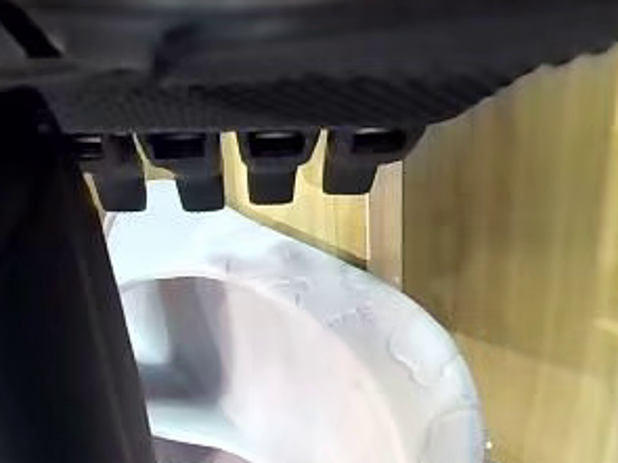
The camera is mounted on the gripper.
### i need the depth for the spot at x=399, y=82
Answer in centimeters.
6.3 centimeters.

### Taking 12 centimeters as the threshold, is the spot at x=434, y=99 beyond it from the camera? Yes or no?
No.

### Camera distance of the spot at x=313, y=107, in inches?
2.7 inches.

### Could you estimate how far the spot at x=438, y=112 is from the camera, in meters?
0.071 meters.

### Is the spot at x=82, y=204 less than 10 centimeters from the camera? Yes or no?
Yes.

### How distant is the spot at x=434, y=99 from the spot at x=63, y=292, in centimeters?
4.1 centimeters.

